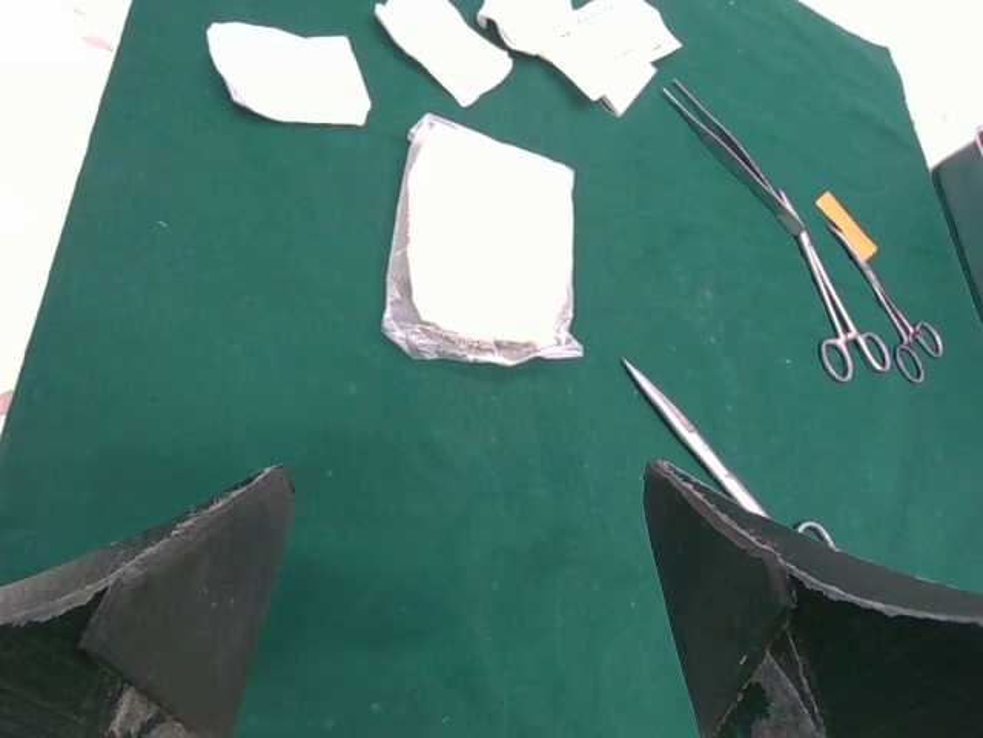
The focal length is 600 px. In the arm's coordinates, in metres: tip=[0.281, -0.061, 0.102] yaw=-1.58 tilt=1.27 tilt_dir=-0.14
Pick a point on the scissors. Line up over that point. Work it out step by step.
Scissors: pixel (725, 146)
Spot straight below the gripper: (380, 525)
Offset right in the picture ~ 0.213 m
Offset up in the picture ~ 0.261 m
Picture right, in the arm's axes = (cos(yaw), sin(yaw)) = (cos(-1.58), sin(-1.58)) = (-0.009, -1.000)
Picture up, in the arm's axes = (-sin(yaw), cos(yaw)) = (1.000, -0.009)
Move = offset right * picture right + offset up * picture up = 0.213 * (-0.009, -1.000) + 0.261 * (1.000, -0.009) = (0.259, -0.215) m
New position = tip + move = (0.281, -0.061) + (0.259, -0.215) = (0.540, -0.276) m
Length of the move = sqrt(0.259**2 + (-0.215)**2) = 0.337 m
Already lined up (within 0.02 m)? 0.337 >= 0.02, so no
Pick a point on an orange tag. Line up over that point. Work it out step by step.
Orange tag: pixel (827, 203)
Spot straight below the gripper: (380, 525)
Offset right in the picture ~ 0.316 m
Offset up in the picture ~ 0.253 m
Picture right, in the arm's axes = (cos(yaw), sin(yaw)) = (cos(-1.58), sin(-1.58)) = (-0.009, -1.000)
Picture up, in the arm's axes = (-sin(yaw), cos(yaw)) = (1.000, -0.009)
Move = offset right * picture right + offset up * picture up = 0.316 * (-0.009, -1.000) + 0.253 * (1.000, -0.009) = (0.250, -0.318) m
New position = tip + move = (0.281, -0.061) + (0.250, -0.318) = (0.531, -0.379) m
Length of the move = sqrt(0.250**2 + (-0.318)**2) = 0.405 m
Already lined up (within 0.02 m)? 0.405 >= 0.02, so no
